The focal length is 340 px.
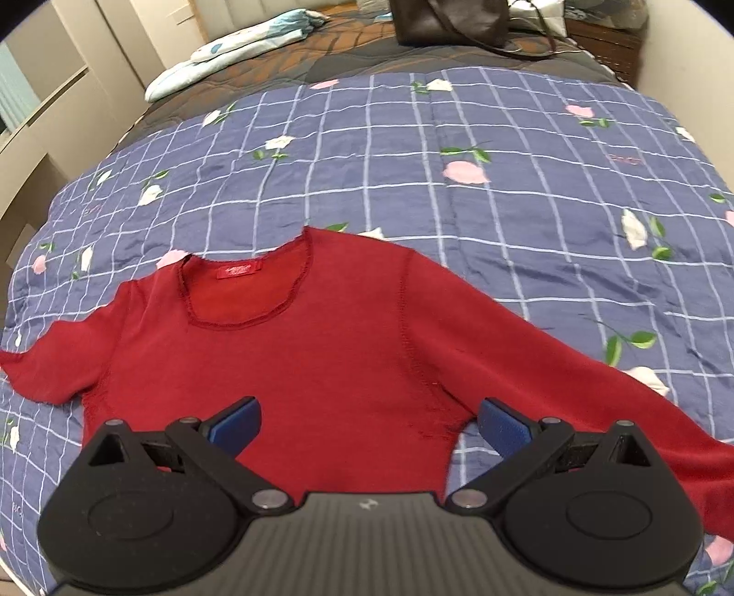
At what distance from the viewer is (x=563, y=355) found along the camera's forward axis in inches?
8.97

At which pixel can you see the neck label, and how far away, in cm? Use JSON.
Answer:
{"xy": [240, 271], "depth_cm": 35.1}

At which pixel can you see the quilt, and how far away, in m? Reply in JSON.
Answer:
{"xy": [459, 206], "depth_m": 0.324}

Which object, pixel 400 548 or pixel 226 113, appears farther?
pixel 226 113

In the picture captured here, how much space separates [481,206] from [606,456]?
298 millimetres

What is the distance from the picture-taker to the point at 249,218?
0.376 meters

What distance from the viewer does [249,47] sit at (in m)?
0.804

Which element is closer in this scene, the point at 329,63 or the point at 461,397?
the point at 461,397

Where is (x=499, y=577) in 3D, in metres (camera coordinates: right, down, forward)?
(0.020, 0.040, 0.038)

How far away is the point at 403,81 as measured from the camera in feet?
1.536

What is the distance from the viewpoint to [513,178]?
0.329 m

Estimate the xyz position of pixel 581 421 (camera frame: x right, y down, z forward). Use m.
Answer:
(0.153, 0.075, 0.204)

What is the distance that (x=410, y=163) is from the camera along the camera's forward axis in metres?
0.363

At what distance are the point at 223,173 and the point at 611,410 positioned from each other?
0.532 metres

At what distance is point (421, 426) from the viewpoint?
0.237m

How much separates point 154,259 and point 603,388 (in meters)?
0.518

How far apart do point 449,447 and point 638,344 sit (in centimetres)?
19.2

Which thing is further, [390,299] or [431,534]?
[390,299]

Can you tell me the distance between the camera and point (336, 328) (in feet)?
0.940
